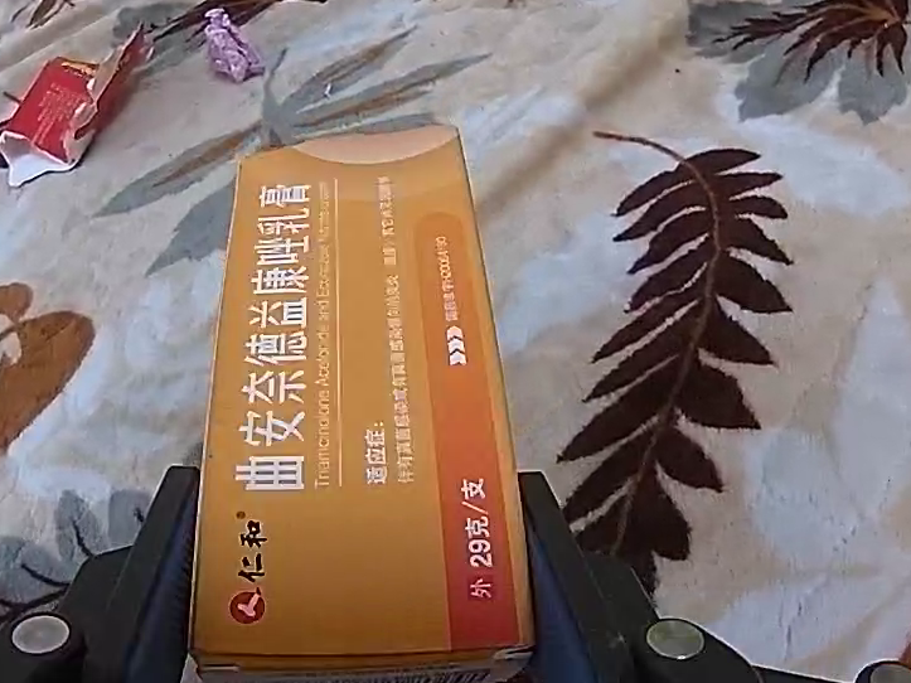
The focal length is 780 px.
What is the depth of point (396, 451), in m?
0.11
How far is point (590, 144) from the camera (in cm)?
27.0
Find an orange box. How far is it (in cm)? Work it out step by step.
Position in the image: (366, 397)
Endpoints: (205, 429), (506, 397)
Span in pixels = √((506 - 205)² + (429 - 397)²) = 303 px
True span ≈ 4.5 cm
Depth = focal length × true span / span in pixels = 780 × 4.5 / 303 = 11.6 cm
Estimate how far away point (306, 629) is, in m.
0.09
